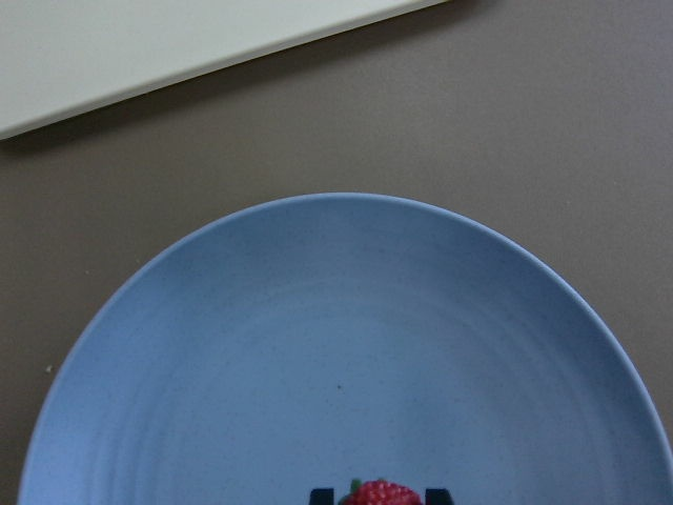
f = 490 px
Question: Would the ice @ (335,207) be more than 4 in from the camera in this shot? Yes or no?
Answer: No ice in view, so I can't say.

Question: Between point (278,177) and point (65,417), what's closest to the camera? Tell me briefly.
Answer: The closer one is point (65,417).

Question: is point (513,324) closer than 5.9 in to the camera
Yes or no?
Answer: no

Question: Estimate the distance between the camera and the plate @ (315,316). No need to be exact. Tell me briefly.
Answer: It's roughly 8 in from the lens.

